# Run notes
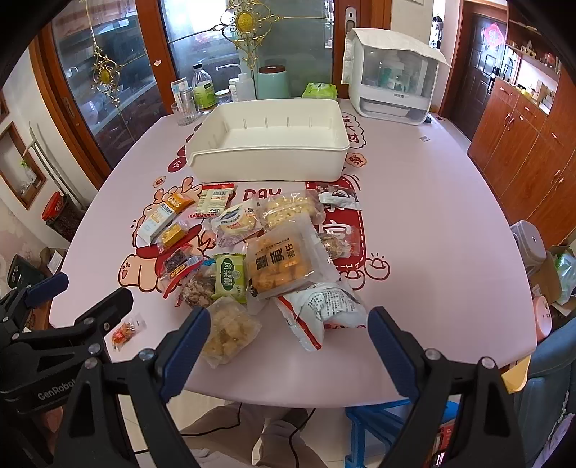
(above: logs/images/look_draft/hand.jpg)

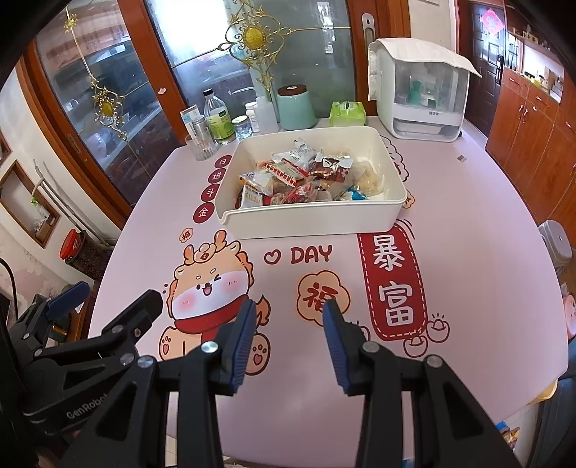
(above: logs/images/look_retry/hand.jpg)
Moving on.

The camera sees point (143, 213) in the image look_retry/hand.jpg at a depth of 54.5 cm.
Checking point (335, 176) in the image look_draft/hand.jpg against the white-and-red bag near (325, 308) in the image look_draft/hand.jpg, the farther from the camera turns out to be point (335, 176) in the image look_draft/hand.jpg.
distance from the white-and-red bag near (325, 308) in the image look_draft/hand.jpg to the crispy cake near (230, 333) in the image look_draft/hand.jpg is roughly 11.8 cm
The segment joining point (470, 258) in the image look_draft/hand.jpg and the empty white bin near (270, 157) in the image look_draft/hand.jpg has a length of 42.1 cm.
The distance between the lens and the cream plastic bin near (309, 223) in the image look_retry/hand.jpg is 35.4 cm.
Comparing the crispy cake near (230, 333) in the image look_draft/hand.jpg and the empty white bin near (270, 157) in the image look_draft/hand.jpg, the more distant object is the empty white bin.
